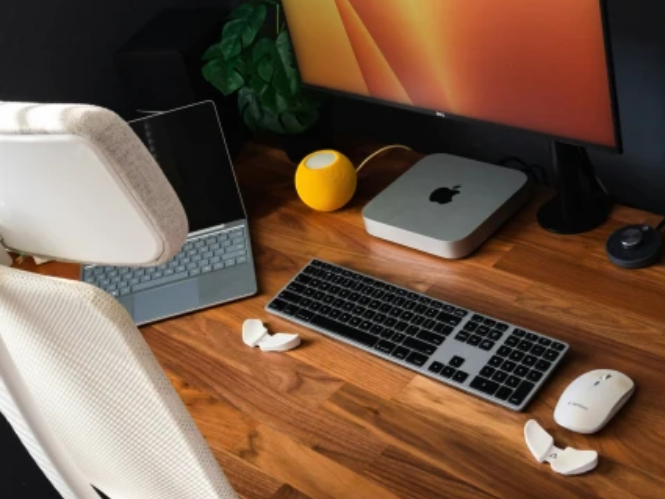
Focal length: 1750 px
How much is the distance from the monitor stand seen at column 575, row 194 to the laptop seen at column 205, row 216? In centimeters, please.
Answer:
58.6 centimeters
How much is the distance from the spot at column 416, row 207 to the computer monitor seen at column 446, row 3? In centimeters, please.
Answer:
33.7 centimeters
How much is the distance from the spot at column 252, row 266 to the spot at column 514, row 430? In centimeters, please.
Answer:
57.3 centimeters
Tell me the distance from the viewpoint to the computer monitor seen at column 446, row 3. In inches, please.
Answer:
94.3 inches
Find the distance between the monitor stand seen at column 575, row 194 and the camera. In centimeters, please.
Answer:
249.3 centimeters
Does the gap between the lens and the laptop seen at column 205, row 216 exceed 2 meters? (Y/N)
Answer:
Y
